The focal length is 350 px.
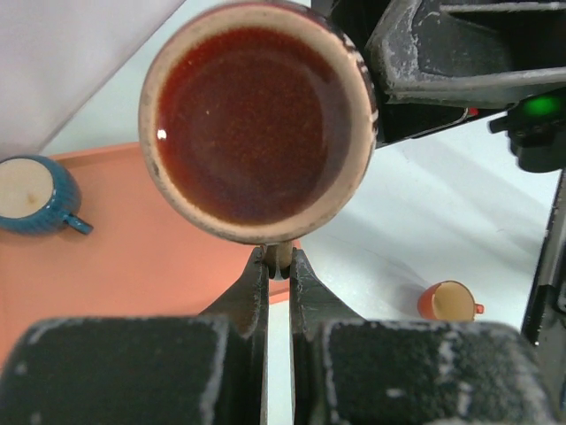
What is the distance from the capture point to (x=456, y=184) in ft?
1.823

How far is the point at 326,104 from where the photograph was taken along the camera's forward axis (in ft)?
0.281

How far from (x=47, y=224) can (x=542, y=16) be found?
1.349 feet

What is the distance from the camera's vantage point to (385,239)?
0.500 meters

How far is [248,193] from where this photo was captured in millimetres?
91

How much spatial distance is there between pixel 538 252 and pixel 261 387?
0.655 meters

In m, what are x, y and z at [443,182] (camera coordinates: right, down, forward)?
(0.256, -0.046, 0.550)

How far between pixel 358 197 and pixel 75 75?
15.92 inches

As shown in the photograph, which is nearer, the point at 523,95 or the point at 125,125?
the point at 523,95

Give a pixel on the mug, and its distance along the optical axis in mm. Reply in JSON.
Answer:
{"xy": [257, 119], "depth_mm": 89}

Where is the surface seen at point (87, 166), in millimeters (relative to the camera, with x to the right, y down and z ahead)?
(-239, -54, 423)

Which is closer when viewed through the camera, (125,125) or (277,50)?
(277,50)

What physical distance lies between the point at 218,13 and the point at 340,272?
1.386 ft

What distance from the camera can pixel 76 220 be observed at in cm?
36.4

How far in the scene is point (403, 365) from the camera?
3.2 cm

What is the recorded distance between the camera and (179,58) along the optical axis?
0.082m

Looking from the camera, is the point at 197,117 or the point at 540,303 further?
the point at 540,303

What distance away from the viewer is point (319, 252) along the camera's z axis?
1.546 feet
